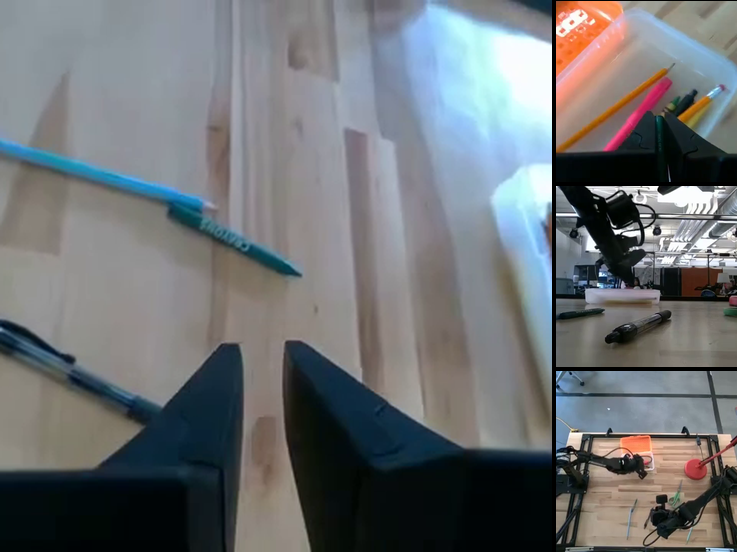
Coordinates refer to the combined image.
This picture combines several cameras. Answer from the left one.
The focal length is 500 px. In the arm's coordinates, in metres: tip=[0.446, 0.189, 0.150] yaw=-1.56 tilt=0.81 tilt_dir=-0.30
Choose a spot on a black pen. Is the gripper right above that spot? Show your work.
Black pen: at (57, 364)
Where the gripper would land: (138, 429)
Gap right in the image ≈ -0.041 m
Gap up in the image ≈ 0.027 m
Image right, in the arm's axes = (cos(yaw), sin(yaw)) = (cos(-1.56), sin(-1.56)) = (0.011, -1.000)
Image up, in the arm's axes = (-sin(yaw), cos(yaw)) = (1.000, 0.011)
Move = gap right * image right + gap up * image up = -0.041 * (0.011, -1.000) + 0.027 * (1.000, 0.011) = (0.027, 0.041) m
Target = tip + move = (0.446, 0.189) + (0.027, 0.041) = (0.473, 0.230) m
Distance to move = sqrt(0.027^2 + 0.041^2) = 0.049 m
Lined up (within 0.02 m)? 0.049 >= 0.02, so no
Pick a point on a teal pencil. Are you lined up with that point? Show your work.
Teal pencil: at (80, 167)
Where the gripper would land: (138, 429)
Gap right in the image ≈ -0.042 m
Gap up in the image ≈ 0.135 m
Image right, in the arm's axes = (cos(yaw), sin(yaw)) = (cos(-1.56), sin(-1.56)) = (0.011, -1.000)
Image up, in the arm's axes = (-sin(yaw), cos(yaw)) = (1.000, 0.011)
Move = gap right * image right + gap up * image up = -0.042 * (0.011, -1.000) + 0.135 * (1.000, 0.011) = (0.135, 0.043) m
Target = tip + move = (0.446, 0.189) + (0.135, 0.043) = (0.581, 0.232) m
Distance to move = sqrt(0.135^2 + 0.043^2) = 0.142 m
Lined up (within 0.02 m)? 0.142 >= 0.02, so no
